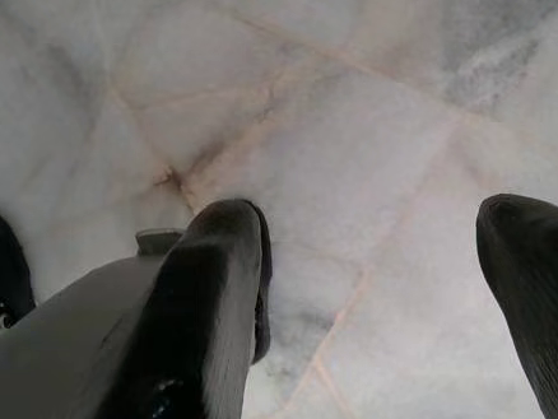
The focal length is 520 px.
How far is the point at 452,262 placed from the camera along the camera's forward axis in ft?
2.06

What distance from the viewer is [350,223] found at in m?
0.64

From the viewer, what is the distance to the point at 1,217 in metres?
0.67

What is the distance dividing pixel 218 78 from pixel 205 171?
0.12 metres

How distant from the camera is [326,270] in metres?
0.64

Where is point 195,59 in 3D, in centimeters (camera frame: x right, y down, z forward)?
(-10.4, -18.8, 64.3)

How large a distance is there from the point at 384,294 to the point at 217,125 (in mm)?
295

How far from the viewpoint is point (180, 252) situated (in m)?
0.08

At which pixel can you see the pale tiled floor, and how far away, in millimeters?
(419, 71), 623 millimeters

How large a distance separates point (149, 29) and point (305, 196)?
28.6cm

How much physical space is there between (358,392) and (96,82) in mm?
507

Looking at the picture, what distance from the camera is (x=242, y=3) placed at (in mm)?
635

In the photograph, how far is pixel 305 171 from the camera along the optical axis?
0.64 meters

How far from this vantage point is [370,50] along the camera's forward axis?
62.6 cm

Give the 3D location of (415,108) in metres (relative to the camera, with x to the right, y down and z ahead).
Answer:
(0.170, -0.125, 0.625)
